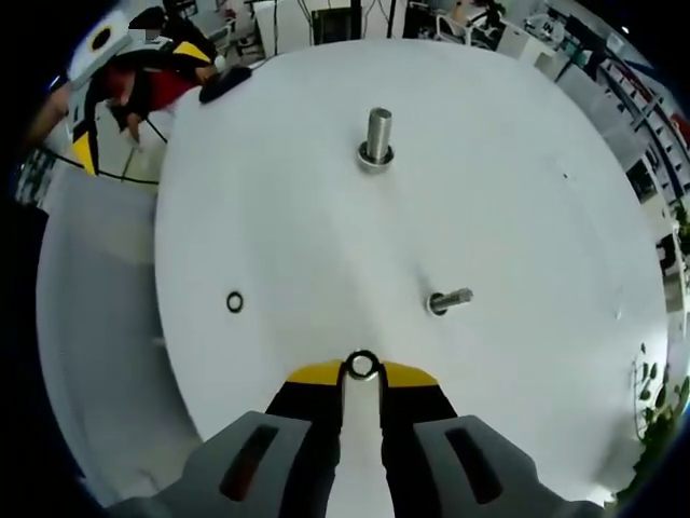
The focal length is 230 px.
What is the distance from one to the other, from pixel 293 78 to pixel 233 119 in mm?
126

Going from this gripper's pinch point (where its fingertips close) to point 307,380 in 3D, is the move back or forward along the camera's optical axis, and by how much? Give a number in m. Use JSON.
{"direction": "back", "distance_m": 0.042}

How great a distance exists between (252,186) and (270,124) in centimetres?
10.1

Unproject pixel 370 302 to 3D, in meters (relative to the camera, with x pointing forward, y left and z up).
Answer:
(0.181, -0.013, -0.031)

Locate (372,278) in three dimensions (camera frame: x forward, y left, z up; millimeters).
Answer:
(187, -15, -12)

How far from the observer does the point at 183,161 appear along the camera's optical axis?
0.230 meters

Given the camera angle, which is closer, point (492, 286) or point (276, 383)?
point (276, 383)

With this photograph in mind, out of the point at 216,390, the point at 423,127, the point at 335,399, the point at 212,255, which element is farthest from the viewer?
the point at 423,127

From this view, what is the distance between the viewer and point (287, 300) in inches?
7.14

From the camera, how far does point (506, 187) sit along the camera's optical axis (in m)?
0.216

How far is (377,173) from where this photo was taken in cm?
21.5

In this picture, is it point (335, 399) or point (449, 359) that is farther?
point (449, 359)

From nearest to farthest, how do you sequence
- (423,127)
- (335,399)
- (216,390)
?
(335,399)
(216,390)
(423,127)

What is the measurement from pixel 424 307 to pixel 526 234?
15.1cm

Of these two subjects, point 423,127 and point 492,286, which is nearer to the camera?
point 492,286

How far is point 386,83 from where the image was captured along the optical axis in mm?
267

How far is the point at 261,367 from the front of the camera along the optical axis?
0.544 feet

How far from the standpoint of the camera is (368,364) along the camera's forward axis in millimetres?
123

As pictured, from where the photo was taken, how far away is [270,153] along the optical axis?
224mm

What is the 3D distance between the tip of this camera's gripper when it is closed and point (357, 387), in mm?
52

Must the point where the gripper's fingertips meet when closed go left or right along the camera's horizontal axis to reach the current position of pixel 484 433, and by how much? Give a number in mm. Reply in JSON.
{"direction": "right", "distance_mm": 36}

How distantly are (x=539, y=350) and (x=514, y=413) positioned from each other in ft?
0.231

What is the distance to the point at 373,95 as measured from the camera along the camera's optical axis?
10.07 inches

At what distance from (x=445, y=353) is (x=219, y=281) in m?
0.210

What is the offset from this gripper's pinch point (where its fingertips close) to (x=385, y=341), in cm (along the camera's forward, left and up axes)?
(4.8, -2.1, 0.1)

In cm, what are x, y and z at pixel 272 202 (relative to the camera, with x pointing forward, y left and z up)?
(20.7, 7.9, 6.0)

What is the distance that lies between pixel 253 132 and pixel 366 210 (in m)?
0.186
